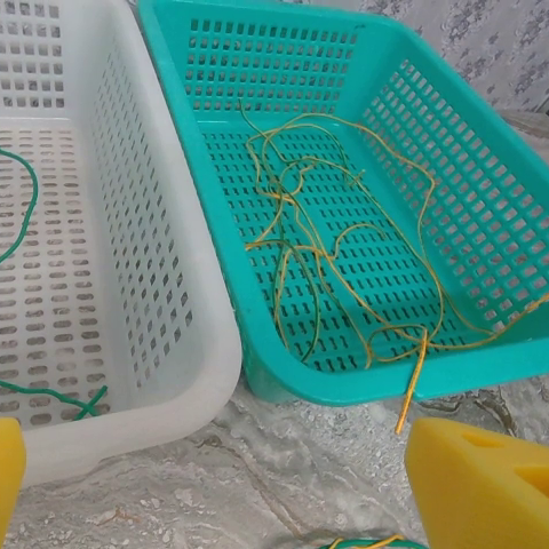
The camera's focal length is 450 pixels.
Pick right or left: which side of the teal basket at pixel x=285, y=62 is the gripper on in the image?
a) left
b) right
a
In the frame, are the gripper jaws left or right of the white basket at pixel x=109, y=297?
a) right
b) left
a
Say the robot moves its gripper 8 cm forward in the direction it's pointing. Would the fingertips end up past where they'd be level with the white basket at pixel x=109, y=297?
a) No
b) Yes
a
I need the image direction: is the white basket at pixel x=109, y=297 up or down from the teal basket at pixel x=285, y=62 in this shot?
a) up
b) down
b
